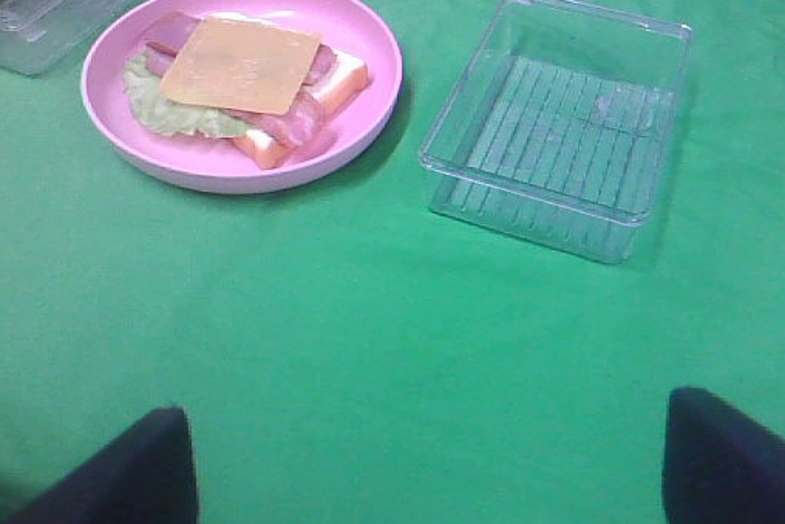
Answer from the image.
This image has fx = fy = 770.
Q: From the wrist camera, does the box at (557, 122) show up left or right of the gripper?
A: Right for the box at (557, 122).
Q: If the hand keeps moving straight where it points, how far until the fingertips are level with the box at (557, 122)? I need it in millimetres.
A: Roughly 420 mm.
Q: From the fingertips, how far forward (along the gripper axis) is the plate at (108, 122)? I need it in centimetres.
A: 38.2 cm or so.
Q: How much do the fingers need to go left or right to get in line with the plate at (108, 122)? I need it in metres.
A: I'd say 0.184 m to the left.
